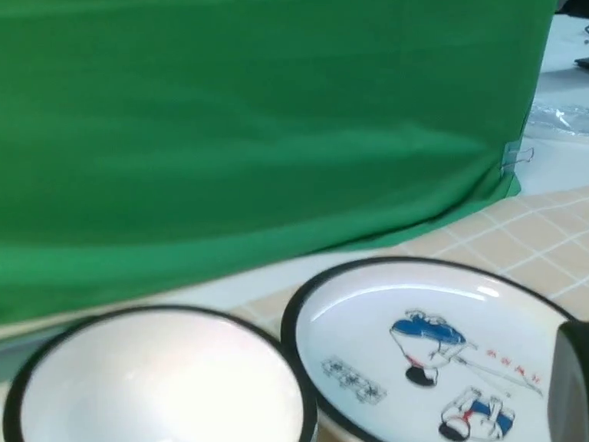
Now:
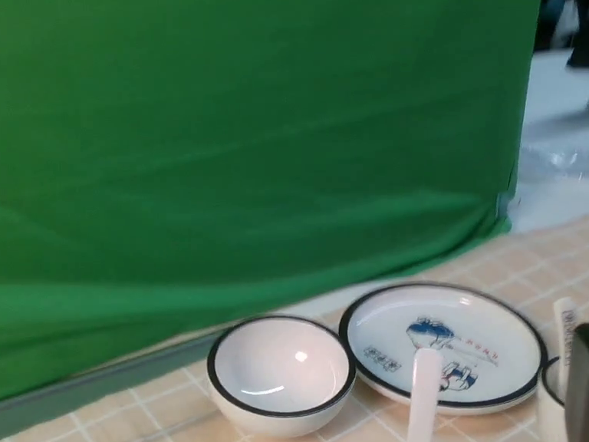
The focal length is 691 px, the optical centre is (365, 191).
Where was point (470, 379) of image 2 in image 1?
[504, 420]
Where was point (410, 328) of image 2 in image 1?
[396, 327]
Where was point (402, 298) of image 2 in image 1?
[380, 278]
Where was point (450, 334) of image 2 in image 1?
[460, 339]
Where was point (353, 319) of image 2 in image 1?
[306, 311]
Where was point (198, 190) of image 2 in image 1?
[31, 64]
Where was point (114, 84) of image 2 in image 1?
out of view
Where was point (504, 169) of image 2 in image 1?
[519, 105]
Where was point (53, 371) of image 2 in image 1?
out of view
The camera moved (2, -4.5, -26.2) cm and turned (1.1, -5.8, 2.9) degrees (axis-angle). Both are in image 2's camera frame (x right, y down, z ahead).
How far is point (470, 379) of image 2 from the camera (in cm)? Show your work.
In image 1: (504, 420)
Lens distortion: small
Without the rotation = (504, 420) rotated by (-1.1, 5.8, -2.9) degrees = (592, 432)
Disparity in x = 592 - 470 = 122 px
Pixels from centre = 592 - 365 = 227 px
Depth = (focal length * move right - pixels from centre * move ahead) / disparity = (691 * 2 - 227 * (-26.2)) / 122 = (1382 - (-5947.4)) / 122 = 7329.4 / 122 = 60.1 cm
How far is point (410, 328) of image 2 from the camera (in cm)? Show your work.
In image 1: (396, 327)
Lens distortion: small
Without the rotation = (396, 327) rotated by (-1.1, 5.8, -2.9) degrees = (474, 339)
Disparity in x = 474 - 410 = 64 px
Pixels from centre = 474 - 365 = 109 px
Depth = (focal length * move right - pixels from centre * move ahead) / disparity = (691 * 2 - 109 * (-26.2)) / 64 = (1382 - (-2855.8)) / 64 = 4237.8 / 64 = 66.2 cm
